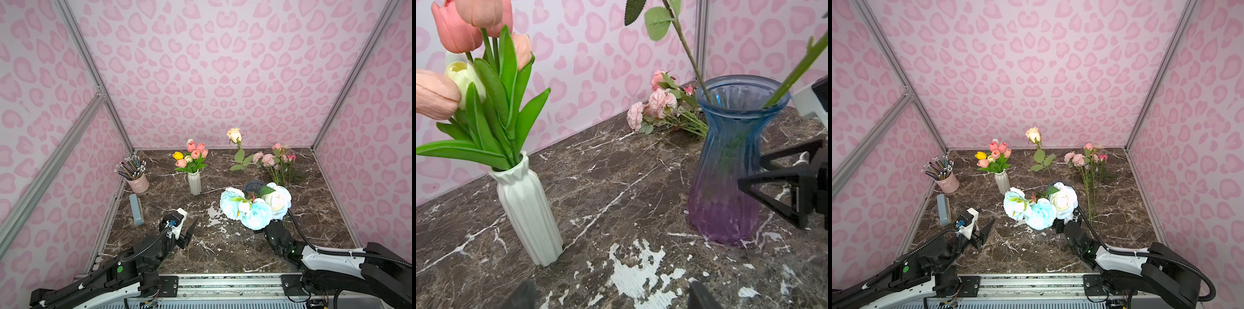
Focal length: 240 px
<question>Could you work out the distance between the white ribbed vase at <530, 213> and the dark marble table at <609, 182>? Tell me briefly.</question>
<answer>Looks like 23.3 cm.</answer>
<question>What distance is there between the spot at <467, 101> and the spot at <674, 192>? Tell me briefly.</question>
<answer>38.3 cm</answer>
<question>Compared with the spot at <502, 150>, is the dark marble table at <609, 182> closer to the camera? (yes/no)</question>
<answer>no</answer>
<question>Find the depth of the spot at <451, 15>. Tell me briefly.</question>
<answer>About 21.3 cm from the camera.</answer>
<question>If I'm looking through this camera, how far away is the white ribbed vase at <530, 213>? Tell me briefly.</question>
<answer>32.4 cm.</answer>
